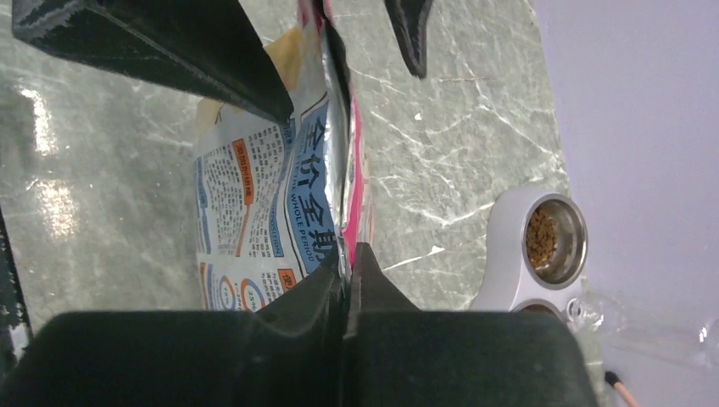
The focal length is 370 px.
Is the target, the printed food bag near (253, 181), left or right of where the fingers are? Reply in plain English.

The printed food bag near (253, 181)? left.

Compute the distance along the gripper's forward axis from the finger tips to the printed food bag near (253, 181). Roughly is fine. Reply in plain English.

Around 5 cm forward.

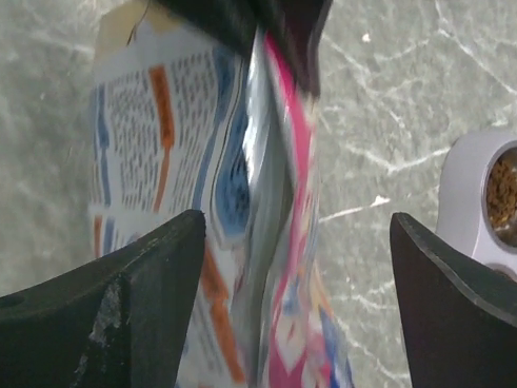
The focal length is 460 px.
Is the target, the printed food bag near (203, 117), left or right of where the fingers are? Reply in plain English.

The printed food bag near (203, 117)? left.

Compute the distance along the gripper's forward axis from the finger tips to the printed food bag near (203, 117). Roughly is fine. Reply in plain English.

Around 5 cm forward.

